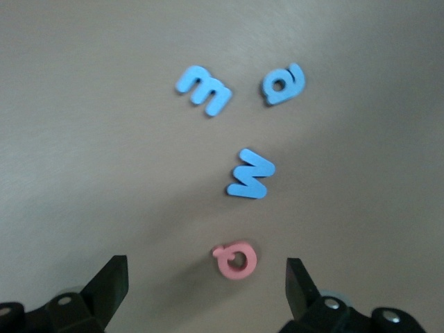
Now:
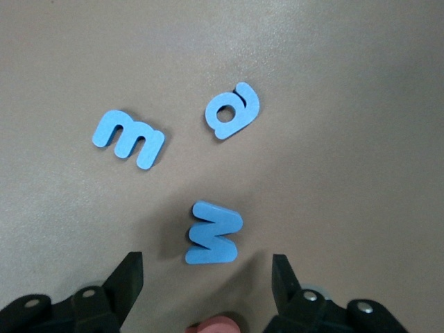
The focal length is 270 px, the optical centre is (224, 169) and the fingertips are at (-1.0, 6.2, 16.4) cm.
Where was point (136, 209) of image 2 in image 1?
[198, 146]
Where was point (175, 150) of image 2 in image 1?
[235, 106]
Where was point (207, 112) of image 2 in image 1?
[264, 81]
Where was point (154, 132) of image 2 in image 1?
[223, 89]
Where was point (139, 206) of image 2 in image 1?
[199, 145]
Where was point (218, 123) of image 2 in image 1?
[271, 91]
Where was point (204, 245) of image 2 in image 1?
[243, 182]
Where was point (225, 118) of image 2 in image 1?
[277, 88]
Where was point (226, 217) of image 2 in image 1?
[264, 164]
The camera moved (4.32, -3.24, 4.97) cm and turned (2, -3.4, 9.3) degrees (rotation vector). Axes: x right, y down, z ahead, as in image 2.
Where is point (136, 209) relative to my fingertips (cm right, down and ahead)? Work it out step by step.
In image 1: (198, 146)
Lens distortion: small
Without the rotation = (198, 146) rotated by (-2, 3.4, -9.3) degrees = (211, 159)
Disparity in x = 211 - 136 = 75 px
Pixels from centre = 211 - 224 = -13 px
Depth = (focal length * move right - pixels from centre * move ahead) / disparity = (270 * 4.32 - (-13) * 4.97) / 75 = (1166.4 - (-64.61)) / 75 = 1231.01 / 75 = 16.4 cm
Right of the camera = (x - centre x) * depth / focal length = (136 - 224) * 16.4 / 270 = -5.3 cm
Down from the camera = (y - centre y) * depth / focal length = (209 - 169) * 16.4 / 270 = 2.4 cm
From the fingertips = (right, down, depth) - fingertips = (-5.3, 2.4, 16.4) - (-1.0, 6.2, 16.4) = (-4.3, -3.8, 0.0) cm
Between the fingers? no
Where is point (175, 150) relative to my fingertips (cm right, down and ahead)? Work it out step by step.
In image 1: (235, 106)
Lens distortion: small
Without the rotation = (235, 106) rotated by (-2, 3.4, -9.3) degrees = (241, 113)
Disparity in x = 241 - 175 = 66 px
Pixels from centre = 241 - 224 = 17 px
Depth = (focal length * move right - pixels from centre * move ahead) / disparity = (270 * 4.32 - 17 * 4.97) / 66 = (1166.4 - 84.49) / 66 = 1081.91 / 66 = 16.4 cm
Right of the camera = (x - centre x) * depth / focal length = (175 - 224) * 16.4 / 270 = -3.0 cm
Down from the camera = (y - centre y) * depth / focal length = (150 - 169) * 16.4 / 270 = -1.2 cm
From the fingertips = (right, down, depth) - fingertips = (-3.0, -1.2, 16.4) - (-1.0, 6.2, 16.4) = (-2.0, -7.4, 0.0) cm
Between the fingers? no
